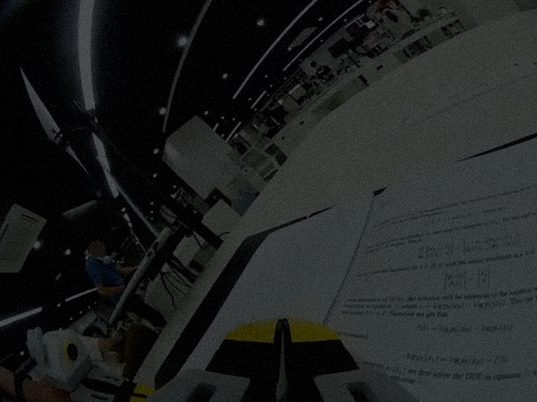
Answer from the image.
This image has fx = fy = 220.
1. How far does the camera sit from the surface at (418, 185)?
13.3 cm
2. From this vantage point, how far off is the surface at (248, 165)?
346.1 cm
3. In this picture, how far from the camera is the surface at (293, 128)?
258.0 cm
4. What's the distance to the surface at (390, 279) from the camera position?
9.9 cm
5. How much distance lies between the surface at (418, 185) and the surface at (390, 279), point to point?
7.8 cm
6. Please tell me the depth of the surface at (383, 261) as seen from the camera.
11.3 cm
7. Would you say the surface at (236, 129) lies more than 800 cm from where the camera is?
No
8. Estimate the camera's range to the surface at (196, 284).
47.6 cm
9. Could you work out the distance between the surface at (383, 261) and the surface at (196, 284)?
46.3 cm
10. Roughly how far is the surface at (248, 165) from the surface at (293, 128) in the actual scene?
112.2 cm
